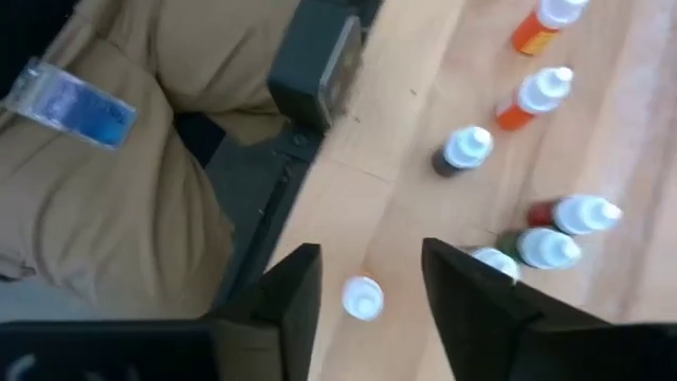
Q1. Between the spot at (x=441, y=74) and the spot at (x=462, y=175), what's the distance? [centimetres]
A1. around 6 cm

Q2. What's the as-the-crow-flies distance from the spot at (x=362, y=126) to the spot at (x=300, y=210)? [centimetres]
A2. around 6 cm

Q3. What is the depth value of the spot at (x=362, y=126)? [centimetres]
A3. around 19 cm

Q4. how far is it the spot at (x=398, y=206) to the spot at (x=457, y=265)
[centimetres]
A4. around 11 cm

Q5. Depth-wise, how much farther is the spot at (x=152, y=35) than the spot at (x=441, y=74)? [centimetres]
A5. around 23 cm

